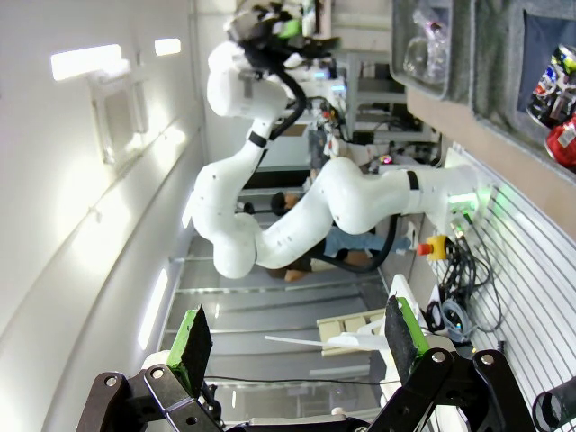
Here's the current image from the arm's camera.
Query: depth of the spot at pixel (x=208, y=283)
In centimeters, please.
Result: The range from the camera to the spot at pixel (x=208, y=283) is 426 centimetres.
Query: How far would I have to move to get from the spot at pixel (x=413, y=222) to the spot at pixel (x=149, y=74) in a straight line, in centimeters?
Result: Taking depth into account, the spot at pixel (x=413, y=222) and the spot at pixel (x=149, y=74) are 309 centimetres apart.
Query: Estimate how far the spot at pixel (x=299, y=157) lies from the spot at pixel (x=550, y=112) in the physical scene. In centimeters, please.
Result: The real-world distance between the spot at pixel (x=550, y=112) and the spot at pixel (x=299, y=157) is approximately 460 centimetres.
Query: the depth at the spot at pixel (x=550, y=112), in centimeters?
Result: The spot at pixel (x=550, y=112) sits 29 centimetres from the camera.
